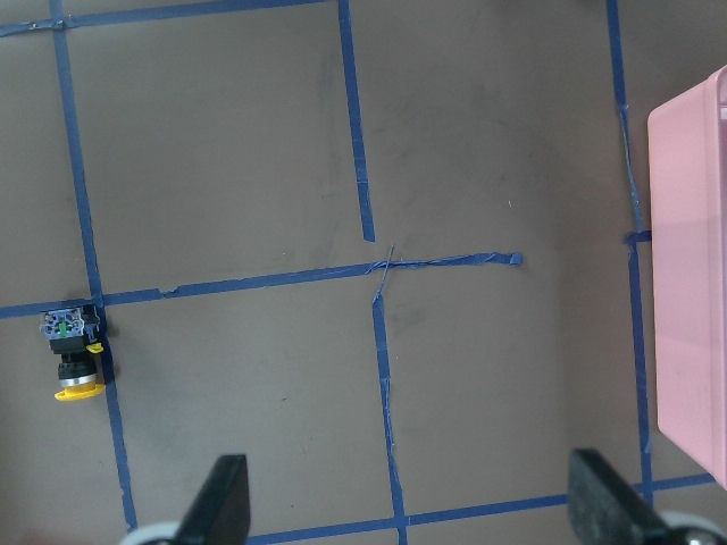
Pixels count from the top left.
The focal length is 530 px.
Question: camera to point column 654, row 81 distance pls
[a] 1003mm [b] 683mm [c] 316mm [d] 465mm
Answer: d

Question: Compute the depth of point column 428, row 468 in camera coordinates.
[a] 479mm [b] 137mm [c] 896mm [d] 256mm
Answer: a

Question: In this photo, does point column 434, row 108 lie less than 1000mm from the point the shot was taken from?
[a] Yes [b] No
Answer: a

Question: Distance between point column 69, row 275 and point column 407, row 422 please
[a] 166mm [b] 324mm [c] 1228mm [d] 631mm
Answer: b

